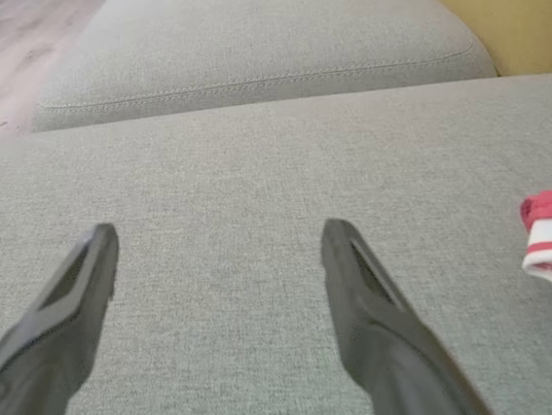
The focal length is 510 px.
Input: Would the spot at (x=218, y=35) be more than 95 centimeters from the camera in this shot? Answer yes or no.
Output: no
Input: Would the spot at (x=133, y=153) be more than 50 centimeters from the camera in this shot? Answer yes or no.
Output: no
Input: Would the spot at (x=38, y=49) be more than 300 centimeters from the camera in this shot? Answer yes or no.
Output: no
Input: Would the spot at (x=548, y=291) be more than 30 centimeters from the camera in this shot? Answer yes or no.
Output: no
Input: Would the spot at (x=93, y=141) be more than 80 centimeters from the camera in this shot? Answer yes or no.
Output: no
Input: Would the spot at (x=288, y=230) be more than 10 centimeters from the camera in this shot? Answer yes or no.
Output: yes
